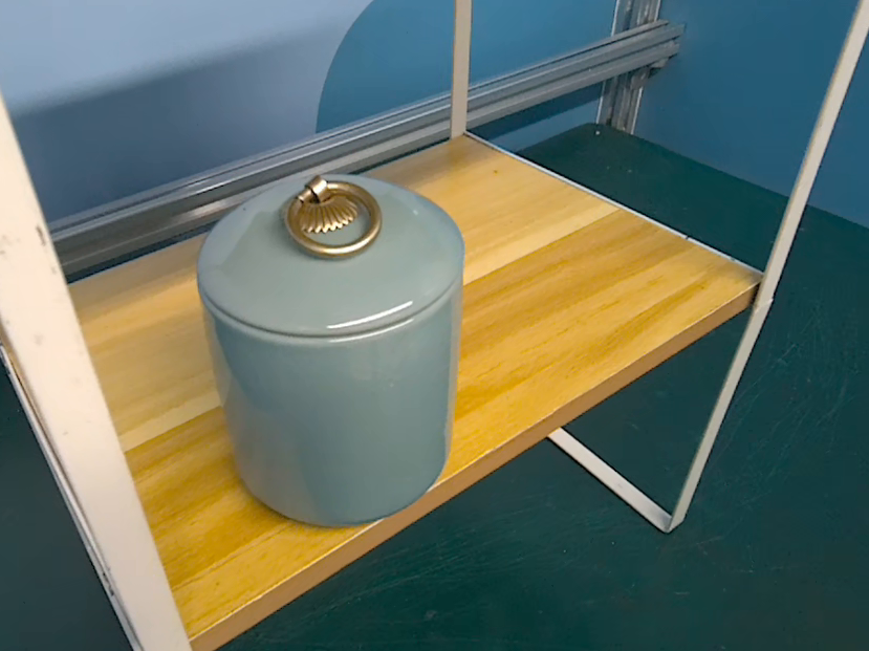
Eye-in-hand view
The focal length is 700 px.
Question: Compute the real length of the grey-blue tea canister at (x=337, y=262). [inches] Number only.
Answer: 3.7

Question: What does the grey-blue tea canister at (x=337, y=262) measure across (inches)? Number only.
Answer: 2.6

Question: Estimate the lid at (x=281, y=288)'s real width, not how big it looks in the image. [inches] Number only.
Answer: 1.7

